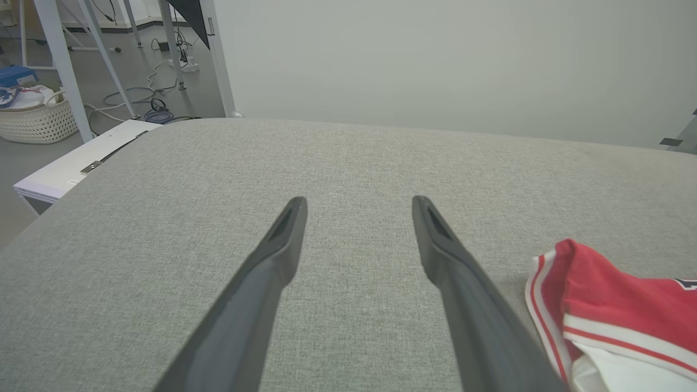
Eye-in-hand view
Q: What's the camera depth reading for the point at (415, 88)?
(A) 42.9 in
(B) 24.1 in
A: B
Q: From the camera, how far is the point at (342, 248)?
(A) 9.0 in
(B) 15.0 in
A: A
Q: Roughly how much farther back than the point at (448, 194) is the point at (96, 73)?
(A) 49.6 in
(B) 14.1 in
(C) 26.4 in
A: A
